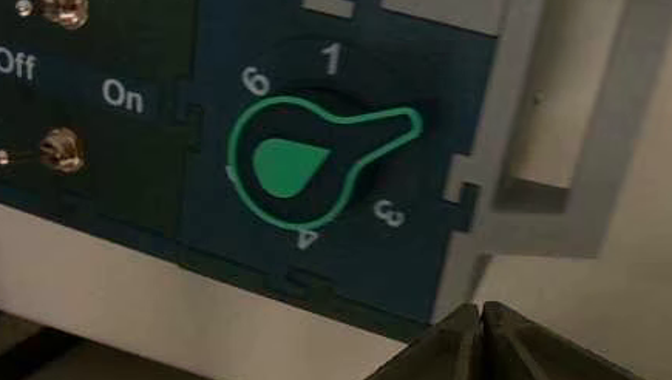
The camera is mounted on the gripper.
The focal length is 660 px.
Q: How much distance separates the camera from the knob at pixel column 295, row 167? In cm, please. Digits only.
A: 20.2
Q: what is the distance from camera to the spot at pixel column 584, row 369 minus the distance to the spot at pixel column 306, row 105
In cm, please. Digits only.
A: -10.3
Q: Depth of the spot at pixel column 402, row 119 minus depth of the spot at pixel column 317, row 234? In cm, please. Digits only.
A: -4.1
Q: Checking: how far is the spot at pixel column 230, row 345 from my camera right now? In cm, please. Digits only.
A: 37.0
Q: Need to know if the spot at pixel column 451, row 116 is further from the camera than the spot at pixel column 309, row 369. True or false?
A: False.
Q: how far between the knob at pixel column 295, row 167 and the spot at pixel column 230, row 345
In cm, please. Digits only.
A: 19.7
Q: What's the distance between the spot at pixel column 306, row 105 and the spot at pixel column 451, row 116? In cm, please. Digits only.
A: 4.4
